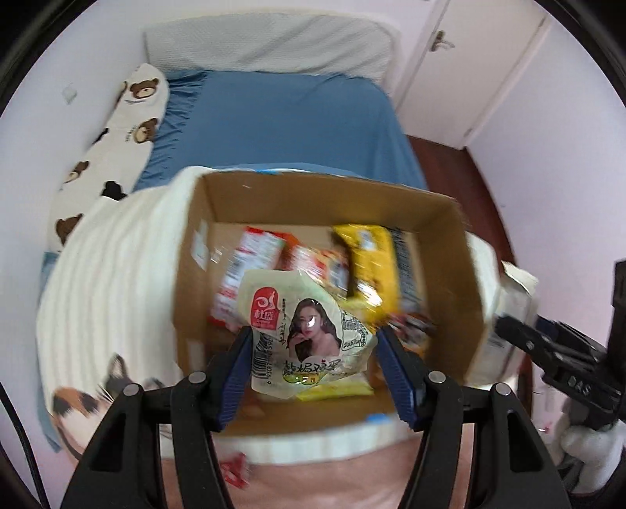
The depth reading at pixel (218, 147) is 825 mm.
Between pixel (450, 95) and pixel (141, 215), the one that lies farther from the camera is pixel (450, 95).
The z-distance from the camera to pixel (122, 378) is 217 mm.
